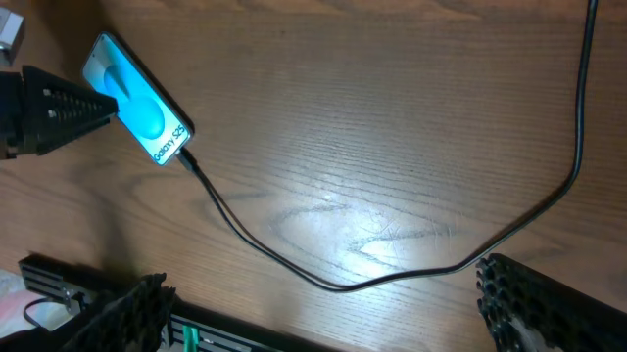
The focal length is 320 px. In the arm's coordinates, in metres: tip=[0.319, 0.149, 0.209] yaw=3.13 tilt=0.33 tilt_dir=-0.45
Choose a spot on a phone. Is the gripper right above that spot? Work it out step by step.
Phone: at (149, 115)
Going straight down, the gripper lands at: (383, 148)
Gap right in the image ≈ -0.254 m
Gap up in the image ≈ 0.022 m
Image right, in the arm's axes = (cos(yaw), sin(yaw)) = (cos(3.13), sin(3.13)) = (-1.000, 0.012)
Image up, in the arm's axes = (-sin(yaw), cos(yaw)) = (-0.012, -1.000)
Move = gap right * image right + gap up * image up = -0.254 * (-1.000, 0.012) + 0.022 * (-0.012, -1.000) = (0.254, -0.025) m
Goal = tip + move = (0.319, 0.149) + (0.254, -0.025) = (0.573, 0.124) m
Distance to move = sqrt(0.254^2 + (-0.025)^2) = 0.255 m
Lined up (within 0.02 m)? 0.255 >= 0.02, so no
